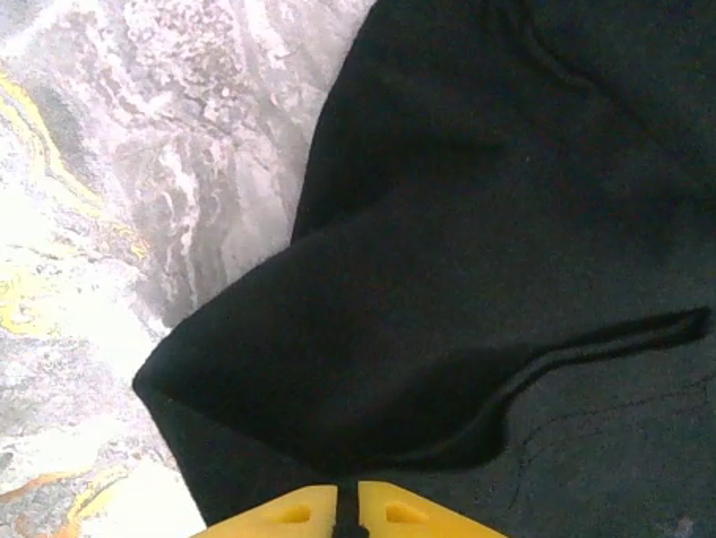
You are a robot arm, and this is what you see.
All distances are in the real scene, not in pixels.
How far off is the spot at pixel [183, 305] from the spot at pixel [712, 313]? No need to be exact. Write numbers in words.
Thirteen centimetres.
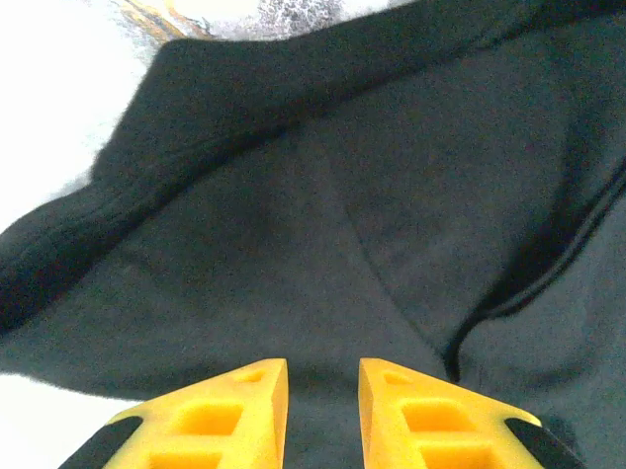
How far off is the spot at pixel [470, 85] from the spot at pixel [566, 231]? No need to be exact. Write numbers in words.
Eight centimetres.
